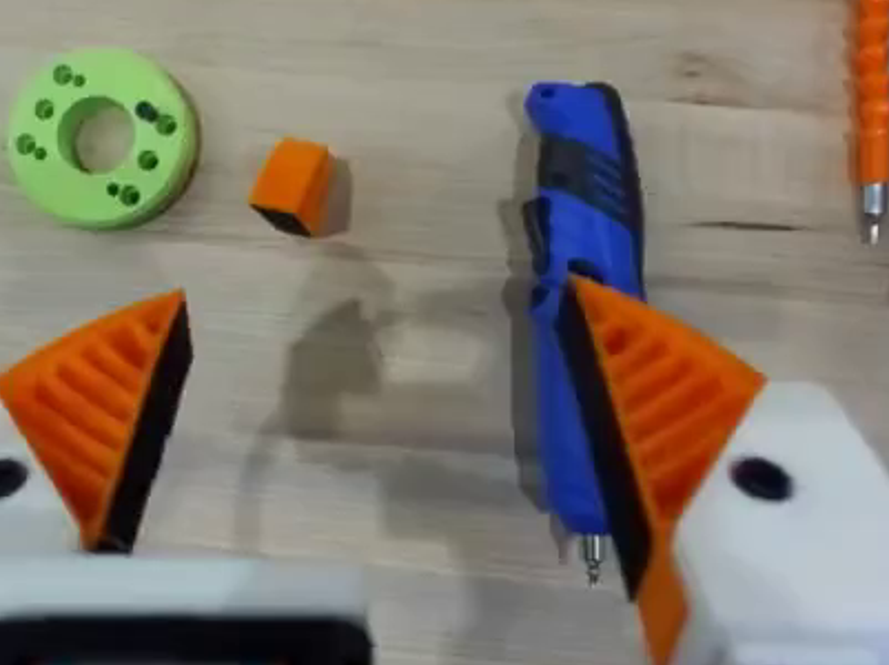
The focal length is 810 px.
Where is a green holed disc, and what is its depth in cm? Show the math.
Position in the image: (92, 78)
Opposite edges: (7, 138), (196, 138)
Span in pixels = 196 - 7 = 189 px
Real span ≈ 9.1 cm
Distance from the camera = focal length · real span / span in pixels = 810 · 9.1 / 189 = 39.0 cm
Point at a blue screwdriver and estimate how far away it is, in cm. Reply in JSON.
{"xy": [584, 209], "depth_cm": 36.3}
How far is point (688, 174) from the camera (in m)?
0.399
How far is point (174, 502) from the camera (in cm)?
39.6
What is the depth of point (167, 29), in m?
0.415
